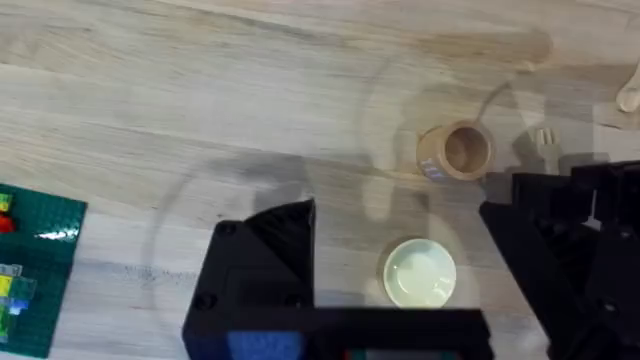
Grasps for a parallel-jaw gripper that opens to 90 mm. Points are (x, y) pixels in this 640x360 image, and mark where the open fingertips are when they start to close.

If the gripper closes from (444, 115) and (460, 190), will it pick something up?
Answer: Yes

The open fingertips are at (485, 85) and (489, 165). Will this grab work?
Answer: No

